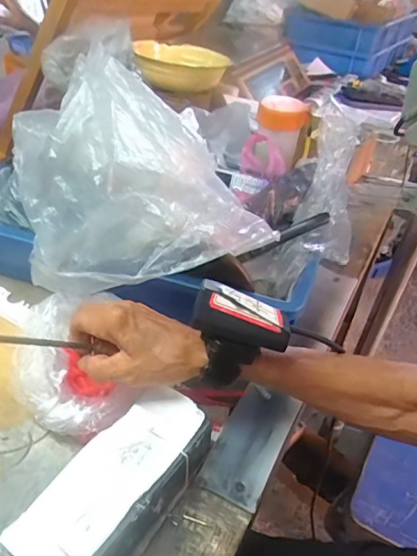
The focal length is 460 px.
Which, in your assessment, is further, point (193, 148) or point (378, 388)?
point (193, 148)

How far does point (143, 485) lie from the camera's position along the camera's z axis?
0.31 m

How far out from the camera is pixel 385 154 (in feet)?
3.04

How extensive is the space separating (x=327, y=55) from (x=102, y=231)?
1.18 m

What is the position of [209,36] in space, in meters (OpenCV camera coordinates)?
(0.001, -0.619, 1.238)

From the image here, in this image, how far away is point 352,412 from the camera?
0.35 metres

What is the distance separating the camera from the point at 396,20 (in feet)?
4.56

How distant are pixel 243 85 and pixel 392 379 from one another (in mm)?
818

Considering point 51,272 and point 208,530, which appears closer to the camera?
point 208,530

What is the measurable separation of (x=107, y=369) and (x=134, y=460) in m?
0.07

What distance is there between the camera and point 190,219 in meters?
0.39

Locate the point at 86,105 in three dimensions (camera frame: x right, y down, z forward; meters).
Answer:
(-0.101, -0.142, 0.391)

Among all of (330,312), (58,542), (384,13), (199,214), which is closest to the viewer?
(58,542)

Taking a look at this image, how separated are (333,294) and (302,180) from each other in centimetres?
15.7

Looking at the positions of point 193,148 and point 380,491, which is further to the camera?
point 380,491

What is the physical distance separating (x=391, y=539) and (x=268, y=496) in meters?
0.26

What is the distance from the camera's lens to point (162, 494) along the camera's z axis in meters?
0.34

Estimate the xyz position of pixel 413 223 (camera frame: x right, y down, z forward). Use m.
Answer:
(0.308, -0.081, 0.712)

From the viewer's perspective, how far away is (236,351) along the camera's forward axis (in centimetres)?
32.9

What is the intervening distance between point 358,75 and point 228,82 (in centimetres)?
53.3

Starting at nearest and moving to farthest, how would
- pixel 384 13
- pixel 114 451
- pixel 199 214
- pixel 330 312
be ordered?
pixel 114 451
pixel 199 214
pixel 330 312
pixel 384 13

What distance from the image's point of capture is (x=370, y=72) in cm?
137.6

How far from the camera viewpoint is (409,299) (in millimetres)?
1593
